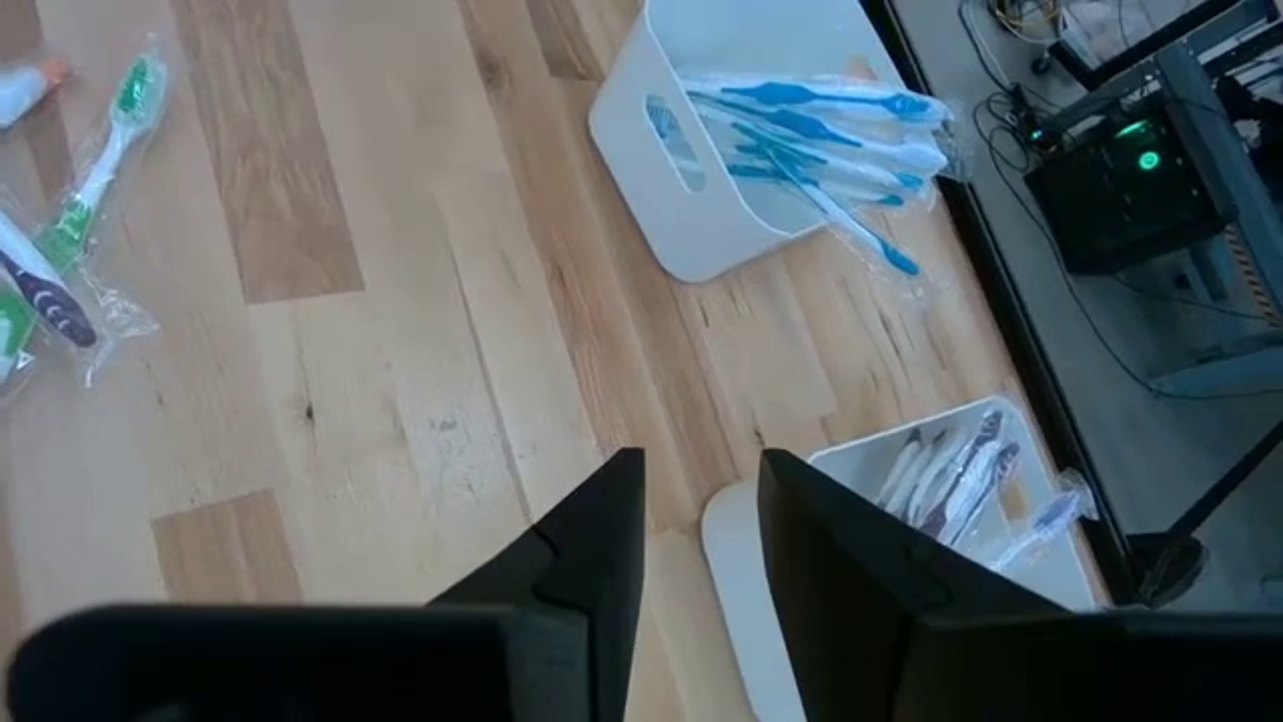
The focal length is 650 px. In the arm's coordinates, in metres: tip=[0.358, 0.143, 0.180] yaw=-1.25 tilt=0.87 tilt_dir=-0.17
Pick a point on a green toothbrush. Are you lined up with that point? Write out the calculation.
Green toothbrush: at (145, 87)
Going straight down, the gripper lands at: (436, 561)
Error right in the picture ≈ -0.140 m
Error up in the picture ≈ 0.178 m
Picture right, in the arm's axes = (cos(yaw), sin(yaw)) = (cos(-1.25), sin(-1.25)) = (0.315, -0.949)
Picture up, in the arm's axes = (-sin(yaw), cos(yaw)) = (0.949, 0.315)
Move = error right × picture right + error up × picture up = -0.140 × (0.315, -0.949) + 0.178 × (0.949, 0.315) = (0.125, 0.189) m
Target = tip + move = (0.358, 0.143) + (0.125, 0.189) = (0.483, 0.332) m
Distance to move = √(0.125² + 0.189²) = 0.227 m
Lined up (within 0.02 m)? 0.227 ≥ 0.02, so no
